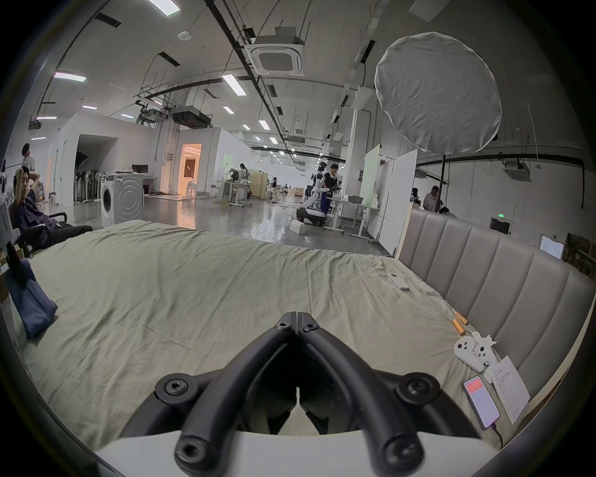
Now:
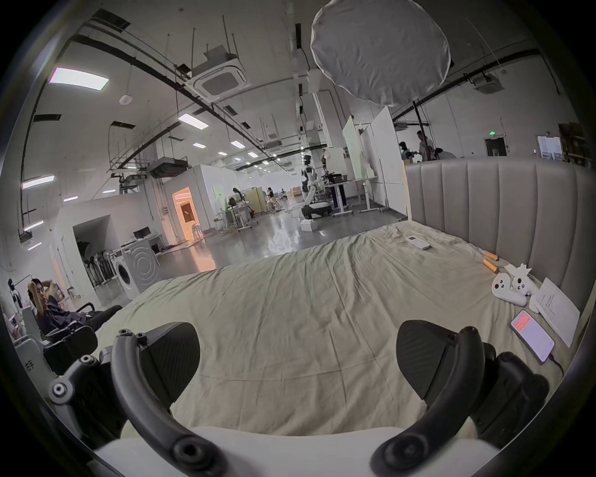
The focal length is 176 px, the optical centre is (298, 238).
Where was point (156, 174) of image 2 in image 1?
[177, 118]
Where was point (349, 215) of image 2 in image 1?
[338, 234]
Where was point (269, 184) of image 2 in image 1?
[276, 174]
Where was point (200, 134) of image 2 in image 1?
[235, 99]
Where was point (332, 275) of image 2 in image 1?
[308, 279]
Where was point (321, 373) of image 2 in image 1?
hidden
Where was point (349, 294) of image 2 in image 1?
[319, 302]
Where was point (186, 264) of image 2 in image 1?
[168, 215]
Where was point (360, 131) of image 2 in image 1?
[382, 162]
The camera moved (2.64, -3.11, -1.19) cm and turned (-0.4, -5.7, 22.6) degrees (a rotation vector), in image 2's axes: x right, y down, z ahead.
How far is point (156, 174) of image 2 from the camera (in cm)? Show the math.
Same point in image 1: (177, 118)
Lens distortion: too large to triangulate
Depth by eye ≈ 511.9 cm
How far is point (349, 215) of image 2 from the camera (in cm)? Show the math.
Same point in image 1: (338, 234)
Lens distortion: small
With the camera's turn undone = (338, 234) rotated by (0.4, 5.7, -22.6) degrees = (351, 214)
Shift in x = 351 - 349 = 2 px, too small to triangulate
Depth by eye ≈ 367.9 cm
